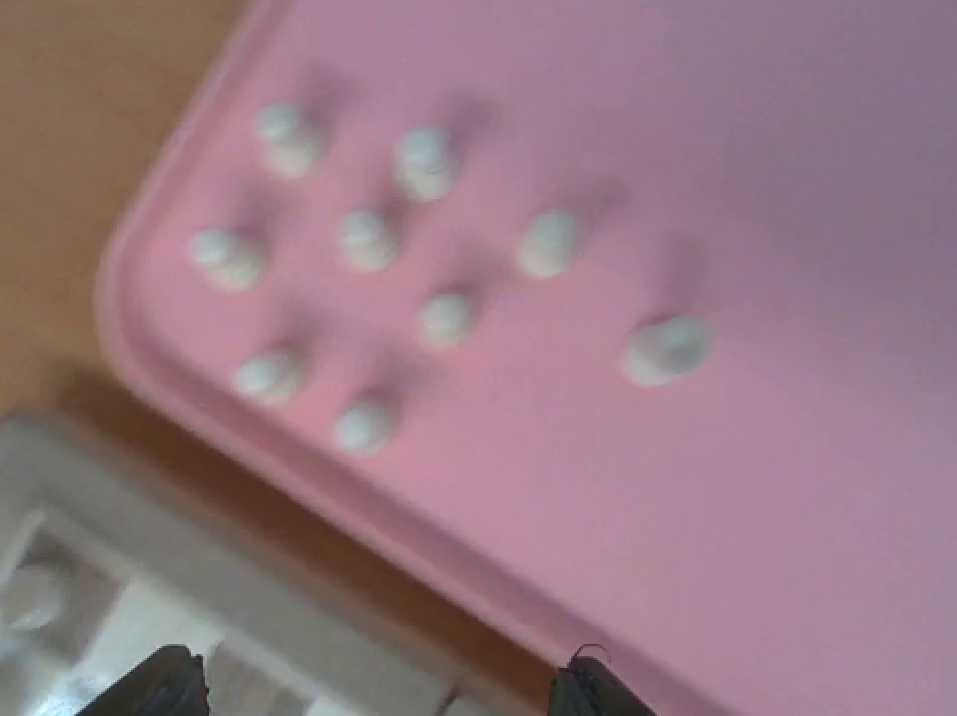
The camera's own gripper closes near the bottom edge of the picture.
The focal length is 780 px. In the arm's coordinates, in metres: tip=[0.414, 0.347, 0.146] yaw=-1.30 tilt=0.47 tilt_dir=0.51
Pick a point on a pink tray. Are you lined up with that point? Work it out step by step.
Pink tray: at (774, 530)
Where the gripper would land: (438, 547)
Offset right in the picture ≈ 0.090 m
Offset up in the picture ≈ 0.007 m
Picture right, in the arm's axes = (cos(yaw), sin(yaw)) = (cos(-1.30), sin(-1.30)) = (0.267, -0.964)
Picture up, in the arm's axes = (-sin(yaw), cos(yaw)) = (0.964, 0.267)
Move = offset right × picture right + offset up × picture up = 0.090 × (0.267, -0.964) + 0.007 × (0.964, 0.267) = (0.031, -0.085) m
Goal = tip + move = (0.414, 0.347) + (0.031, -0.085) = (0.445, 0.262) m
Distance to move = √(0.031² + (-0.085)²) = 0.090 m
Lined up (within 0.02 m)? 0.090 ≥ 0.02, so no
